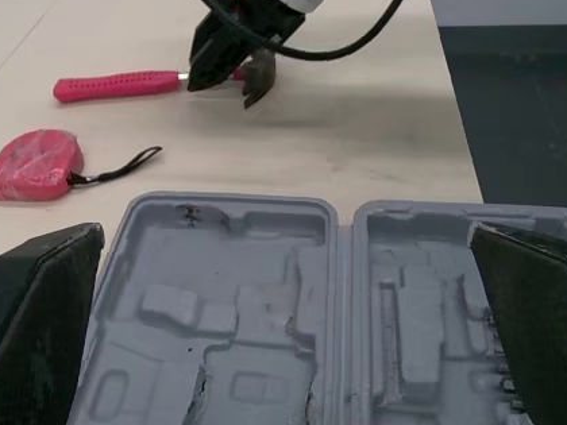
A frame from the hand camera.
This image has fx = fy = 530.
Question: Could you check if the surface at (168, 409) is closer to the camera than 160 mm?
Answer: No.

Question: Can you measure the surface at (168, 409) to the surface at (446, 167)? (in millimeters)
Answer: My estimate is 229 mm.

Question: From this vantage point, how far off is the surface at (444, 251)? (in millimeters)
Answer: Its depth is about 303 mm.

Question: What's the distance to the surface at (18, 177) from the camera position? (in millimeters)
Answer: 353 mm or so.

Question: How much distance lies between the surface at (444, 251) and the surface at (166, 409), point to point? (in millimeters)
Answer: I get 169 mm.

